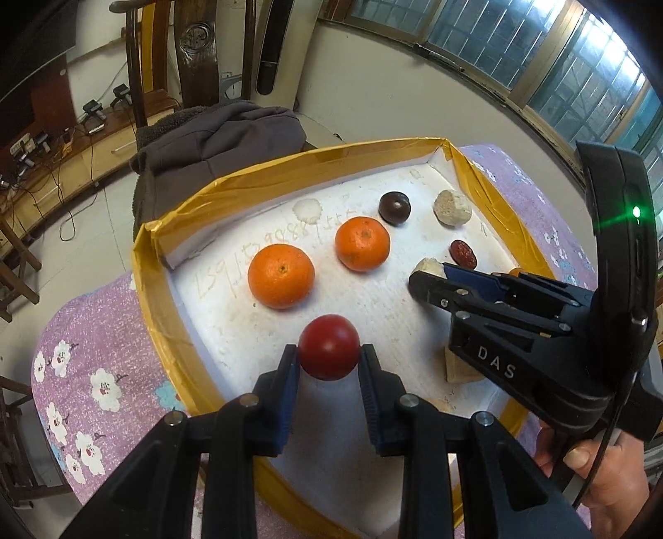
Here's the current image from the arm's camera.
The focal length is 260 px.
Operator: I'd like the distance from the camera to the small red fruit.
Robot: 106 mm
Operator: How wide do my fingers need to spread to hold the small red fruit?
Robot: 27 mm
